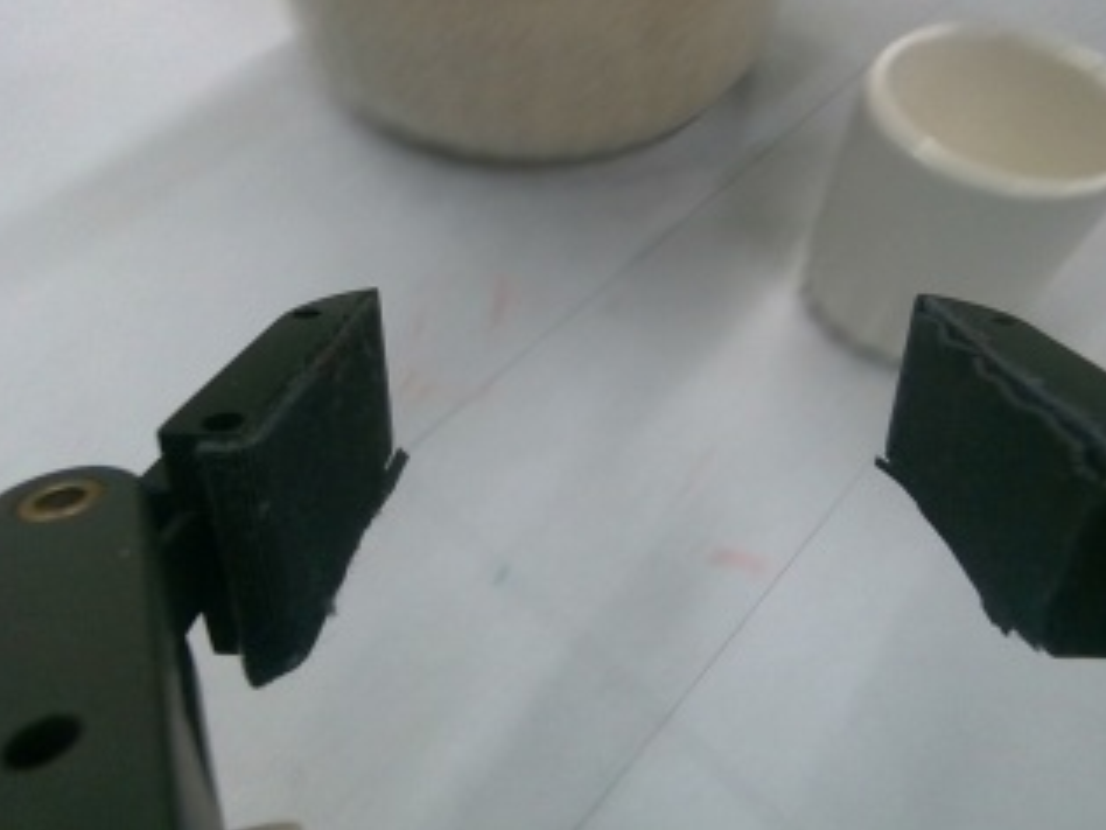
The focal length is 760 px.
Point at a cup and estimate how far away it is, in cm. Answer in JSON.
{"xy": [995, 145], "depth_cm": 20.5}
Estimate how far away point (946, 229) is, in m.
0.173
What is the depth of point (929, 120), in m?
0.206
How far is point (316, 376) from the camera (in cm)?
9.0
